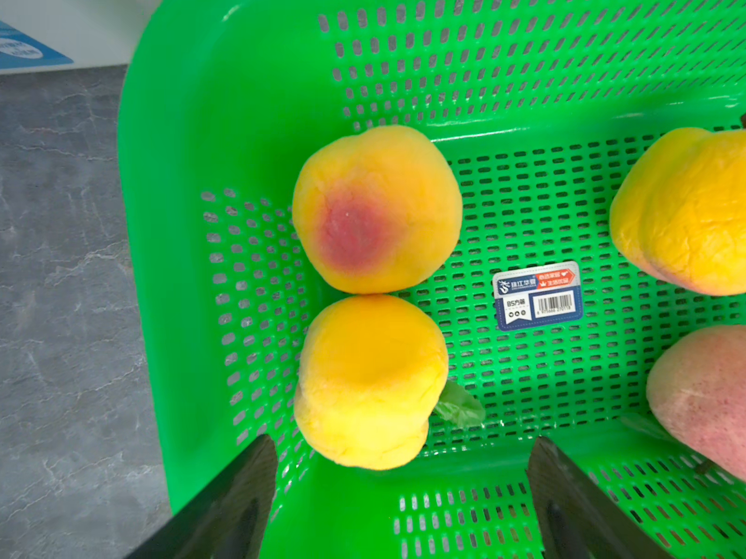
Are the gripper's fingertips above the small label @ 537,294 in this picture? No.
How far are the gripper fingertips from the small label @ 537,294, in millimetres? Estimated at 140 mm.
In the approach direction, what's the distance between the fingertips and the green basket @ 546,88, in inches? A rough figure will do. Roughly 5 in.
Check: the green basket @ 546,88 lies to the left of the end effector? No.
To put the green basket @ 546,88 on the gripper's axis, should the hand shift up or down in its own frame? The gripper should go up.
